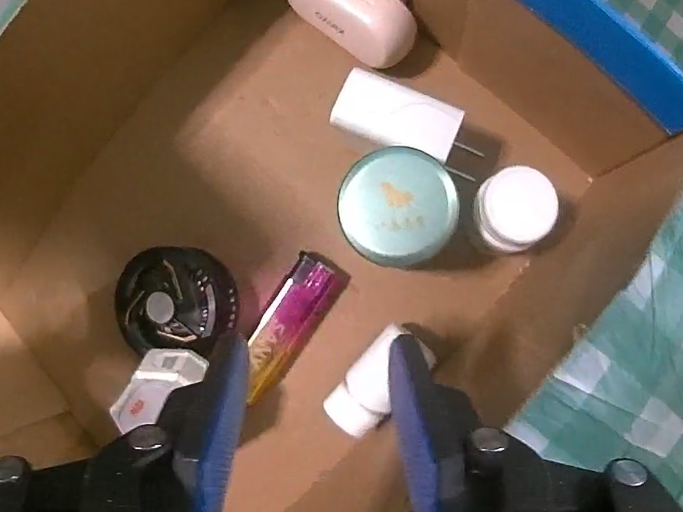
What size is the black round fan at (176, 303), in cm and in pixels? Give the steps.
Actual size: about 4.8 cm
Edges: (176, 247), (176, 348)
Size in the image = 348 - 247 = 101 px
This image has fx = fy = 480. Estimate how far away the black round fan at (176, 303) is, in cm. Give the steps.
Distance from the camera = focal length * actual size / size in the image = 480 * 4.8 / 101 = 22.8 cm
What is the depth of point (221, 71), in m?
0.252
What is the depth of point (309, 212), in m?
0.236
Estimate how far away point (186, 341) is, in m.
0.212
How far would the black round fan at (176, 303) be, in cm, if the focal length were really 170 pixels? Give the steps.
Distance from the camera = focal length * actual size / size in the image = 170 * 4.8 / 101 = 8.1 cm
